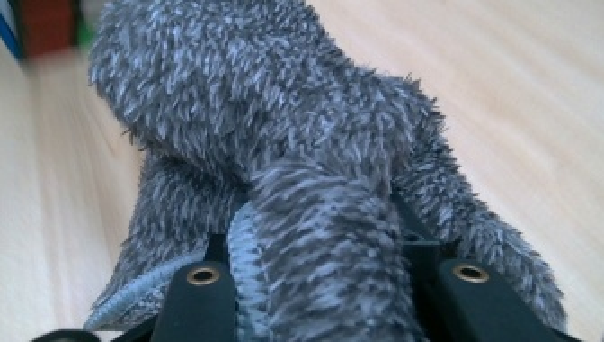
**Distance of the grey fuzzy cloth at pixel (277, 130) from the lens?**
~9.1 cm.

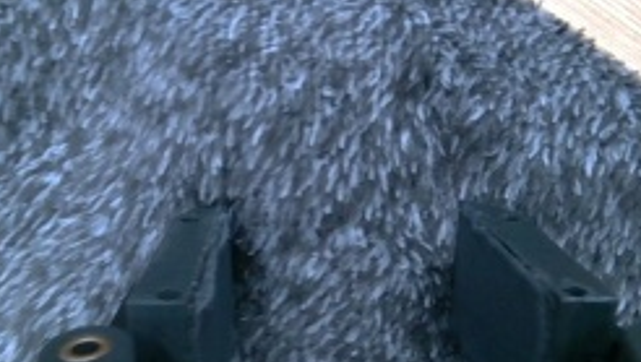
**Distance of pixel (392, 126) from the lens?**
~11.6 cm.

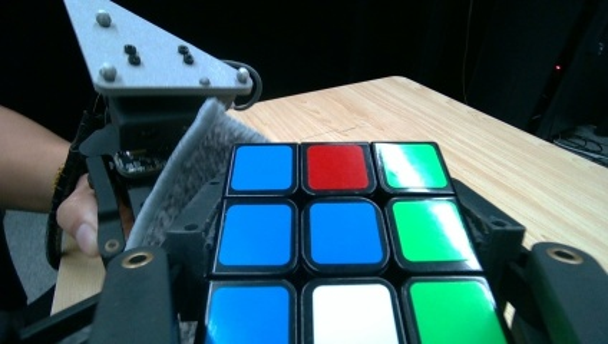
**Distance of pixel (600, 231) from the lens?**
~30.1 cm.

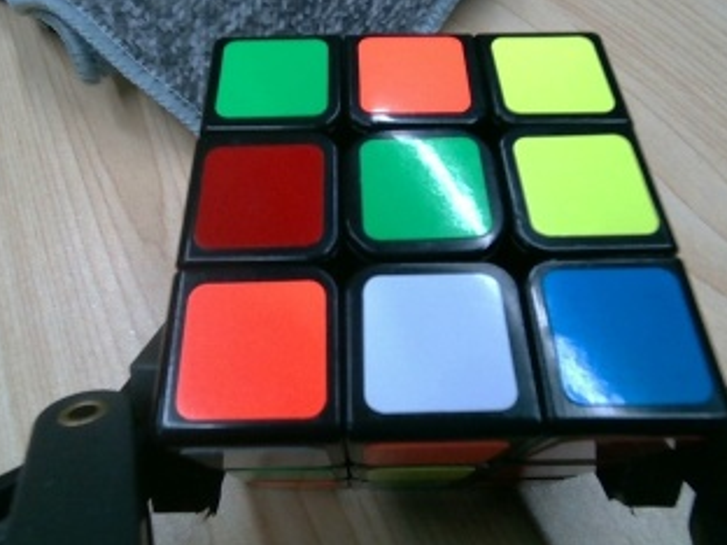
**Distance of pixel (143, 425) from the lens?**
~6.9 cm.

